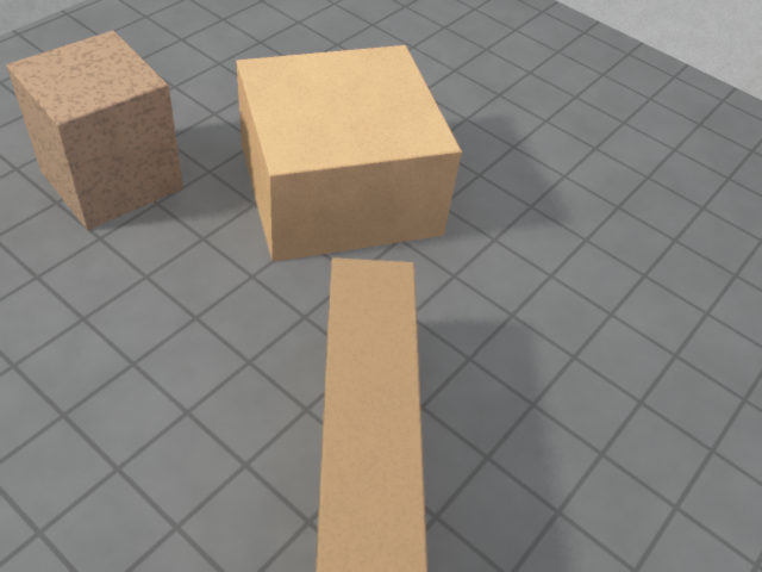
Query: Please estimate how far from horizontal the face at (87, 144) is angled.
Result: 90 deg
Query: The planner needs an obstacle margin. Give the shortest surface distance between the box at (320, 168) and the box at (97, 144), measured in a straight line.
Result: 5 cm
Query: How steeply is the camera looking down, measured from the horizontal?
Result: 50 deg
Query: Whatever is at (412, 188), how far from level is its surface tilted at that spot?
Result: 90 deg
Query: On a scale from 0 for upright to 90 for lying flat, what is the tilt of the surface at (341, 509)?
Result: 90 deg
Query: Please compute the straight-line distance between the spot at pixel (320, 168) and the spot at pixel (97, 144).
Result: 15 cm
